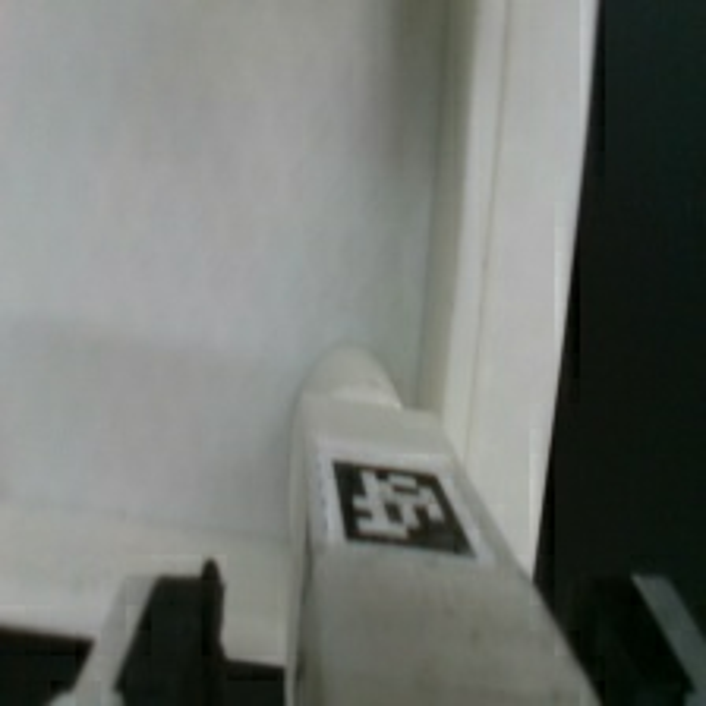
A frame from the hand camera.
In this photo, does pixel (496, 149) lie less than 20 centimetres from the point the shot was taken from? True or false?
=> True.
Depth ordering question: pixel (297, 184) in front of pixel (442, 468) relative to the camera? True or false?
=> False.
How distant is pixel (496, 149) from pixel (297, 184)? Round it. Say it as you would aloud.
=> Five centimetres.
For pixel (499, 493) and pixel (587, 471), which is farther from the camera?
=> Pixel (587, 471).
